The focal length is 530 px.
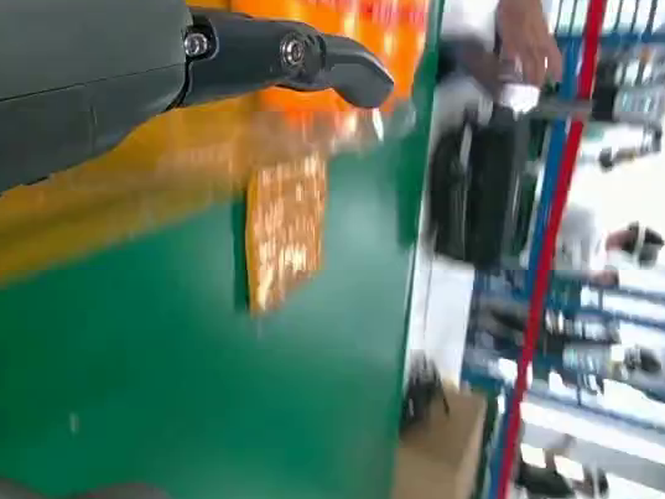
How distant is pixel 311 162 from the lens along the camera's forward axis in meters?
0.455

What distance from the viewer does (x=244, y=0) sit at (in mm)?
288

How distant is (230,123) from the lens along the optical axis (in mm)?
341

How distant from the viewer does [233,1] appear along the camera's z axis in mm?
295
